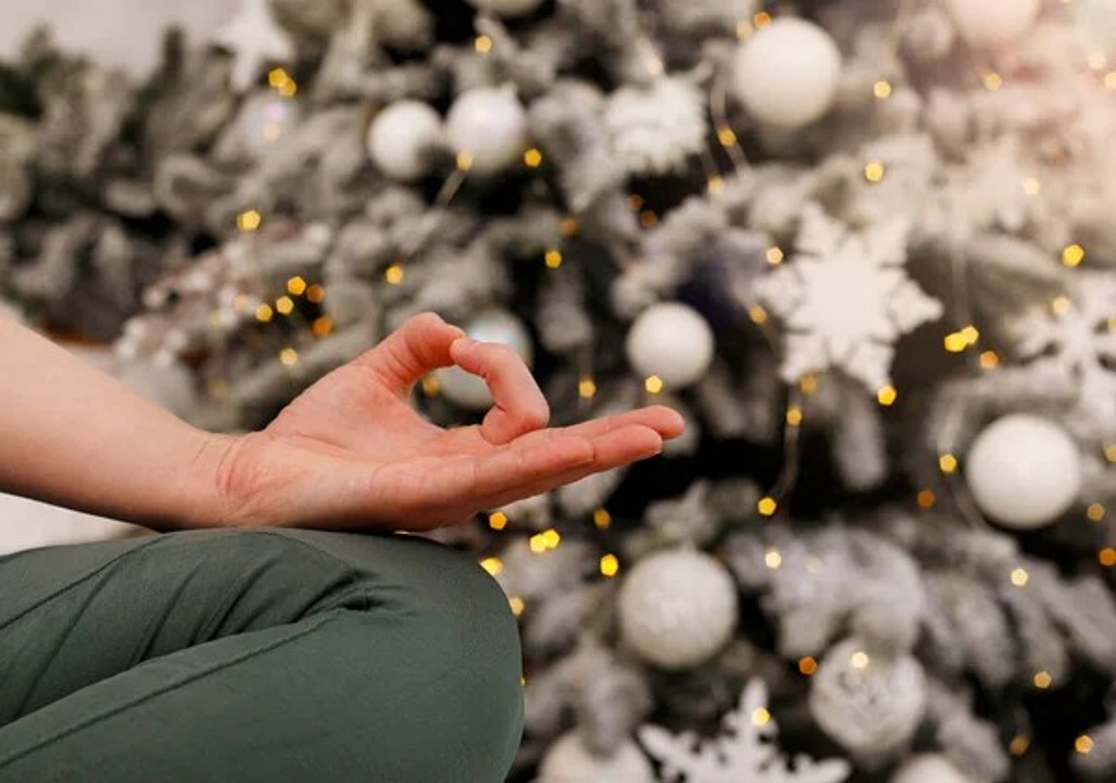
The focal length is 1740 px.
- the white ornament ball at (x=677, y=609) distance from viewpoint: 113 cm
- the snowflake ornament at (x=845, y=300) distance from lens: 116 cm
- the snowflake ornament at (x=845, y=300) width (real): 12 cm
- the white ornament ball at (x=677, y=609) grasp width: 8 cm
